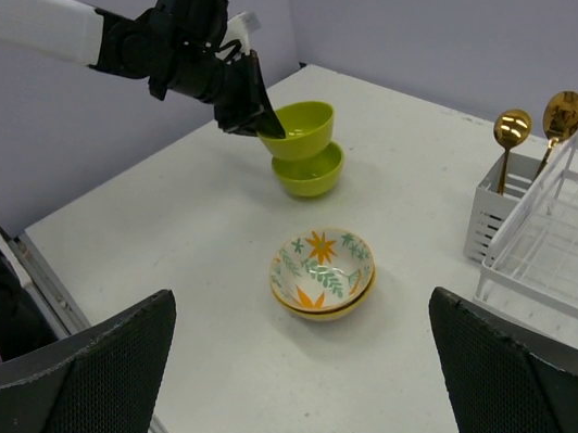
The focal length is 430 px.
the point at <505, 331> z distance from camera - 4 inches
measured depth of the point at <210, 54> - 21 inches
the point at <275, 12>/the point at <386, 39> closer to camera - the point at <386, 39>
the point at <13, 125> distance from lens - 28 inches
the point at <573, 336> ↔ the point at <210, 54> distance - 20 inches
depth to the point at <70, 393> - 3 inches
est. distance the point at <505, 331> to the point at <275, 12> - 40 inches
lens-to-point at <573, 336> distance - 17 inches
